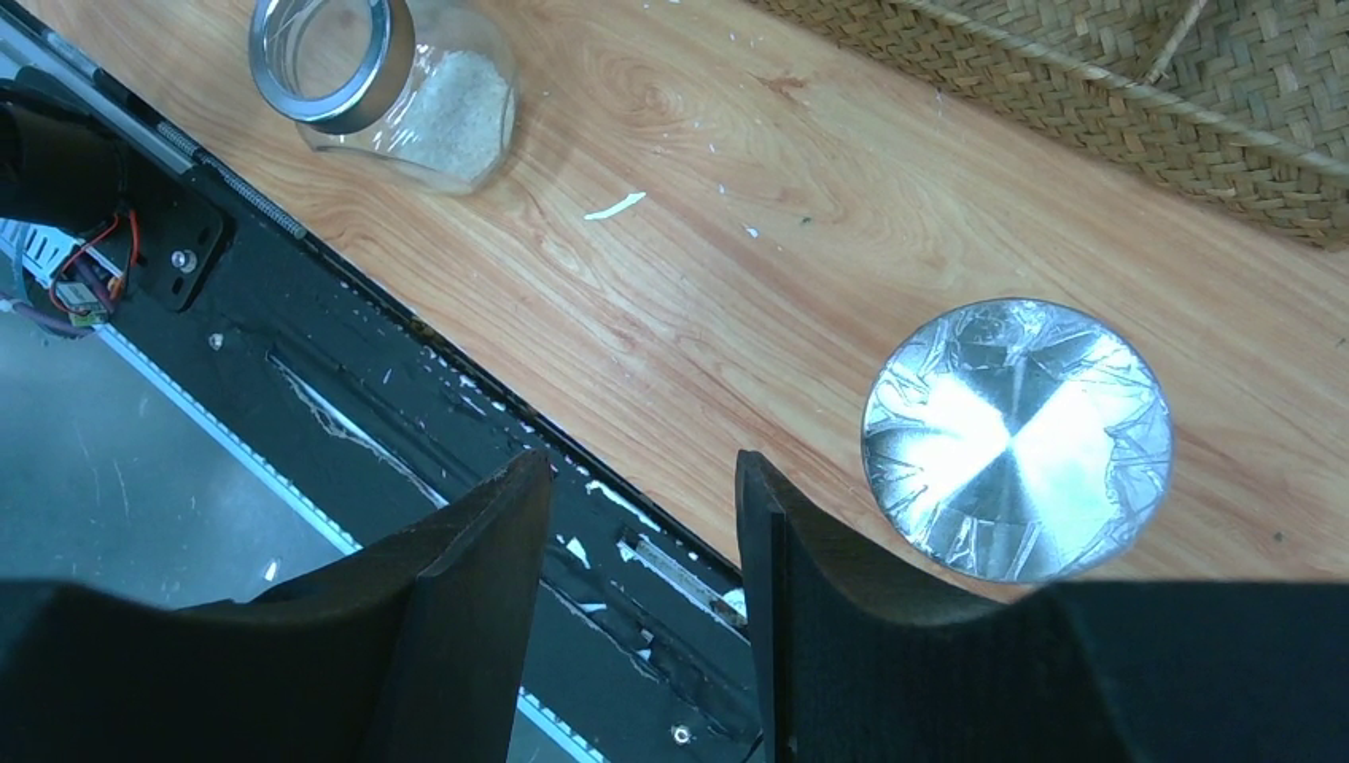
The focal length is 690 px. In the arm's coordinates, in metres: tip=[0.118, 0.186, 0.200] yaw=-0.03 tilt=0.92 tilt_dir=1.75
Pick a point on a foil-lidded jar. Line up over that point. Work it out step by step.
Foil-lidded jar: at (385, 72)
Going straight down, the gripper lands at: (759, 429)
Gap right in the picture ≈ -0.129 m
Gap up in the picture ≈ 0.143 m
Picture right, in the arm's axes = (cos(yaw), sin(yaw)) = (cos(-0.03), sin(-0.03)) = (1.000, -0.030)
Picture up, in the arm's axes = (-sin(yaw), cos(yaw)) = (0.030, 1.000)
Move = gap right * picture right + gap up * picture up = -0.129 * (1.000, -0.030) + 0.143 * (0.030, 1.000) = (-0.125, 0.147) m
New position = tip + move = (0.118, 0.186) + (-0.125, 0.147) = (-0.007, 0.333) m
Distance to move = sqrt((-0.125)^2 + 0.147^2) = 0.193 m
Already lined up (within 0.02 m)? 0.193 >= 0.02, so no
